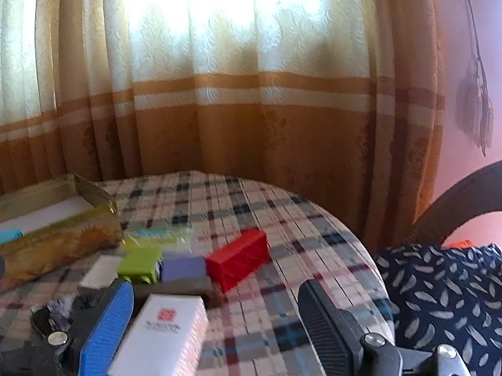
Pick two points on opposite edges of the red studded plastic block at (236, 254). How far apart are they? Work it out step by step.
True size ≈ 3.4 cm
Edges: (228, 243), (250, 273)
Size in the image = sqrt((250 - 228)^2 + (273 - 243)^2) = 37 px
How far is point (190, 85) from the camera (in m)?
0.601
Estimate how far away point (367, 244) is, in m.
0.495
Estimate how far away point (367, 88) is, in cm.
40.9
